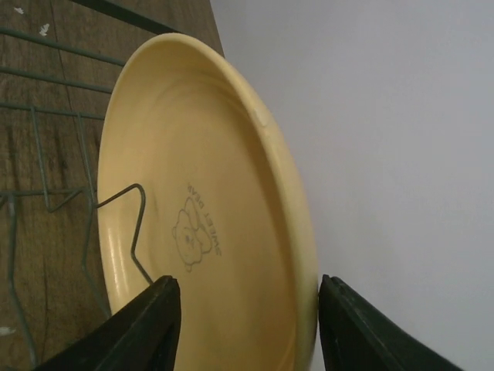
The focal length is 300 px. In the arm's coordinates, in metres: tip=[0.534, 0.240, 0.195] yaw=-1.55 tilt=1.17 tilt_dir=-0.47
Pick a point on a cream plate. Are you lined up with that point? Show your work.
Cream plate: at (191, 134)
Going straight down, the gripper lands at: (250, 294)
Error right in the image ≈ 0.001 m
Error up in the image ≈ 0.089 m
Image right, in the arm's axes = (cos(yaw), sin(yaw)) = (cos(-1.55), sin(-1.55)) = (0.021, -1.000)
Image up, in the arm's axes = (-sin(yaw), cos(yaw)) = (1.000, 0.021)
Move = error right × image right + error up × image up = 0.001 × (0.021, -1.000) + 0.089 × (1.000, 0.021) = (0.089, 0.001) m
New position = tip + move = (0.534, 0.240) + (0.089, 0.001) = (0.623, 0.241) m
Distance to move = √(0.089² + 0.001²) = 0.089 m
Lined up (within 0.02 m)? 0.089 ≥ 0.02, so no
